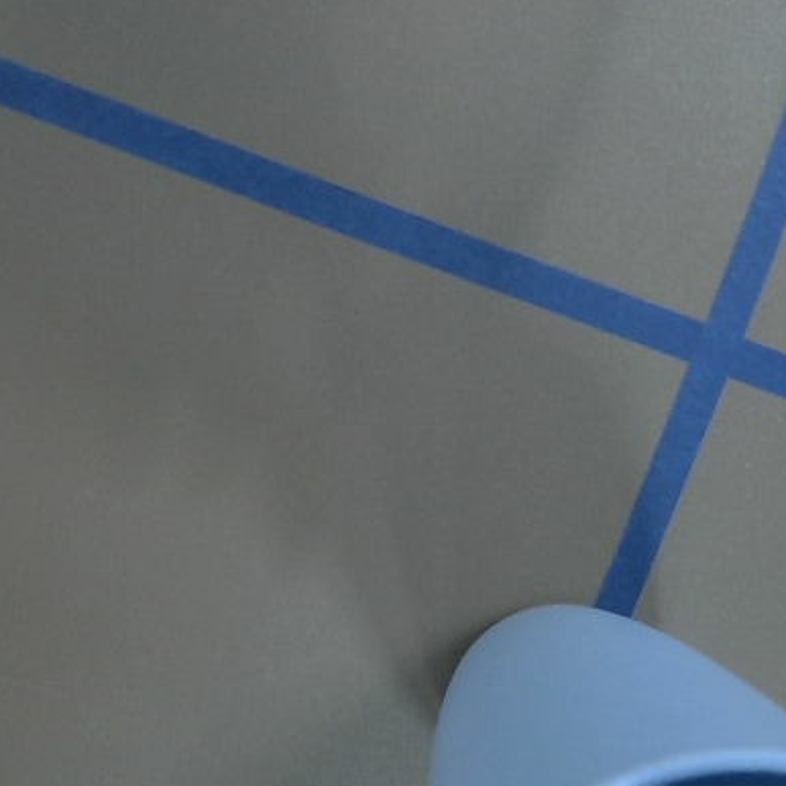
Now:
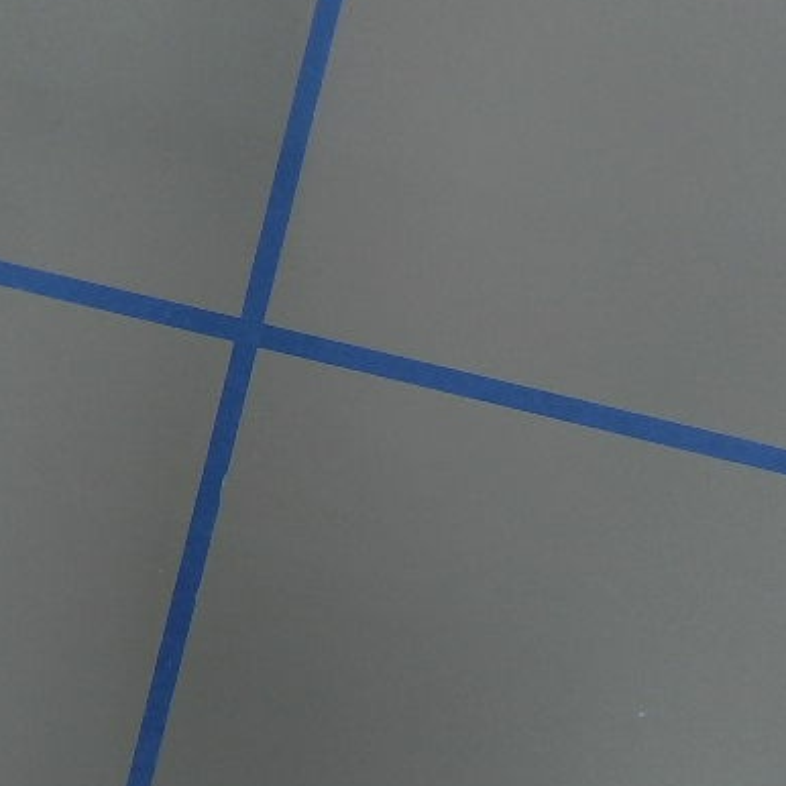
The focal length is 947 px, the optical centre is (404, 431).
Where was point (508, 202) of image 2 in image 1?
out of view
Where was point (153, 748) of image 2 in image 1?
out of view
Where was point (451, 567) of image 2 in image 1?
out of view
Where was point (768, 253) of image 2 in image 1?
out of view
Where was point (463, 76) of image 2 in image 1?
out of view
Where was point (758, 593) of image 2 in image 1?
out of view
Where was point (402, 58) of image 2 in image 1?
out of view
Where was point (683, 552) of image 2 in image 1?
out of view
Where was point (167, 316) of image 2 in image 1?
out of view
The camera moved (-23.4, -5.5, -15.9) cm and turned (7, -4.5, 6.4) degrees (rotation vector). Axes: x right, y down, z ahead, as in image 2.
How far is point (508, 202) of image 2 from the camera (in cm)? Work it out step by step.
Same point in image 1: out of view, so can't triangulate
Estimated depth ≈ 38.9 cm
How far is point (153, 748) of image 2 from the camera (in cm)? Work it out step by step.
Same point in image 1: out of view, so can't triangulate
Estimated depth ≈ 39.1 cm
